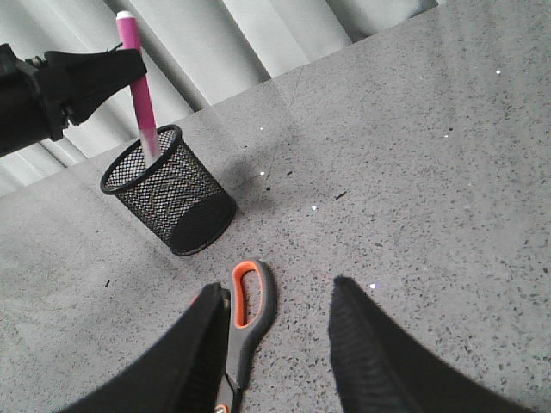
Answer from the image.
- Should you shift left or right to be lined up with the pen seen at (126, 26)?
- left
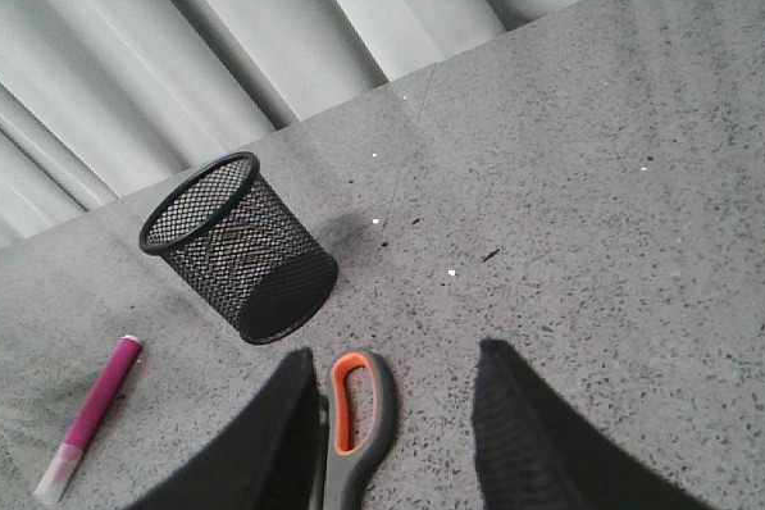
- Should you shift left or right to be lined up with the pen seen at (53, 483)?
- left
